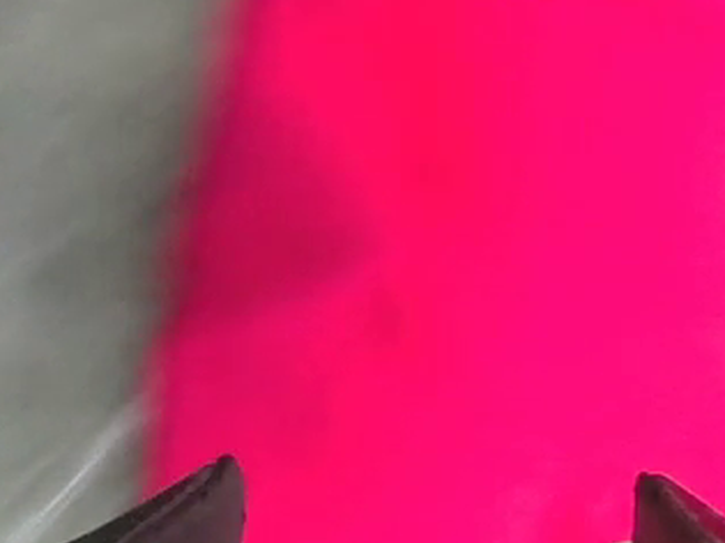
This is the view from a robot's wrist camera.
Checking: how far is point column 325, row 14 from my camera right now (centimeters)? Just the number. 18.6
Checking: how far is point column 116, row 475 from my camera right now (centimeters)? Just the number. 20.9
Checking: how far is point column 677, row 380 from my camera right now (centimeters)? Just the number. 30.3
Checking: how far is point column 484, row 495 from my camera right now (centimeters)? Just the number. 28.1
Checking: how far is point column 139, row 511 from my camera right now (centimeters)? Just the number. 12.1
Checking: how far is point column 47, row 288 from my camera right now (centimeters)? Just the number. 18.3
